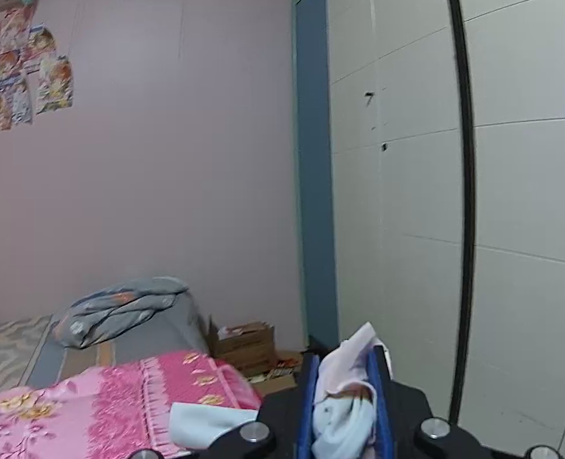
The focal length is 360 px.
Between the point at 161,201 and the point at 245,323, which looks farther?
the point at 245,323

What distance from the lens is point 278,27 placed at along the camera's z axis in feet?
5.848

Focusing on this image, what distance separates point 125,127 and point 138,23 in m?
0.574

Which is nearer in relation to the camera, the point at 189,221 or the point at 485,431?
the point at 485,431

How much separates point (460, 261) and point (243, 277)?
118.6cm

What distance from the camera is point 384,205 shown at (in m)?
1.198

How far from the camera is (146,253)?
1.671m

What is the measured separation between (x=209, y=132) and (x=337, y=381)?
1758 millimetres

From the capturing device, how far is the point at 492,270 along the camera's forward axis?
77.9 centimetres

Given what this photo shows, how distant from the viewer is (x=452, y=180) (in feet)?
2.918

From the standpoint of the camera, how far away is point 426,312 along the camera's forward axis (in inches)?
40.30

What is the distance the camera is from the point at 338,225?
4.995ft

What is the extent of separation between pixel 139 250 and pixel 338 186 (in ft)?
3.237

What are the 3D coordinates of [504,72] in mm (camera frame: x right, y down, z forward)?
(508, -401, 682)

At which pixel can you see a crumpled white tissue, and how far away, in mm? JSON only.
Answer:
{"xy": [344, 420], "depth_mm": 90}

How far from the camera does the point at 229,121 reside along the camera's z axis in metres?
1.756

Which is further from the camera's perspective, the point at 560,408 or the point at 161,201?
the point at 161,201

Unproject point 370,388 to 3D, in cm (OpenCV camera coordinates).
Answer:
(2.4, 4.5, 9.3)
